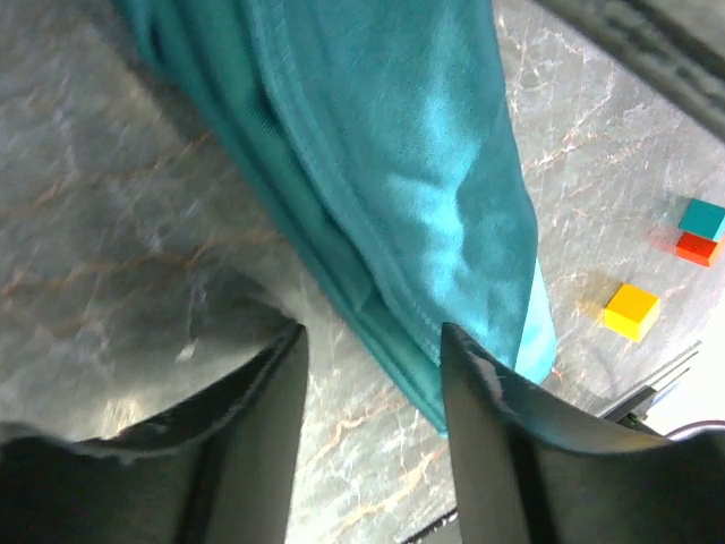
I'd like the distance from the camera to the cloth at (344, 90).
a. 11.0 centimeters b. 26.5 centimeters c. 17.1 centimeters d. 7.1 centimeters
a
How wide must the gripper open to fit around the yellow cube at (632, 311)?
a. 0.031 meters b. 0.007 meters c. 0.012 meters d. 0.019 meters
a
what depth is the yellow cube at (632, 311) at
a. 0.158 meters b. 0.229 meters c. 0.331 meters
c
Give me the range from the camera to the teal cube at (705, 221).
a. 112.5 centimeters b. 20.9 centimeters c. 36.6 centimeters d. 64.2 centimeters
c
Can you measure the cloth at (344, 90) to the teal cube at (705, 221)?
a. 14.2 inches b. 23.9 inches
a
